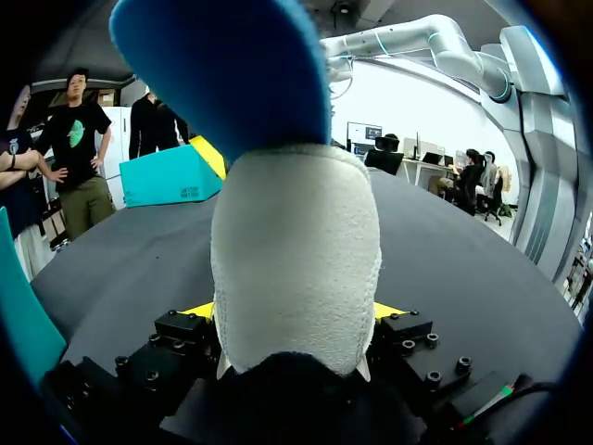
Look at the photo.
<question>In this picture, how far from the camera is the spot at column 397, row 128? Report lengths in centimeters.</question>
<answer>271.3cm.</answer>
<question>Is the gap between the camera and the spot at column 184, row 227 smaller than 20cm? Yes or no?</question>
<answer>No.</answer>
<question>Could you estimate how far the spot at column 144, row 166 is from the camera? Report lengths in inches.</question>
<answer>14.9in.</answer>
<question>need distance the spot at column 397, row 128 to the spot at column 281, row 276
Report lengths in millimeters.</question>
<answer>3623mm.</answer>
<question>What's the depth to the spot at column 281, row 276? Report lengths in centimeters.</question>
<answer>5.0cm.</answer>
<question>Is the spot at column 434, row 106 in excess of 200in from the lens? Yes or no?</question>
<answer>No.</answer>
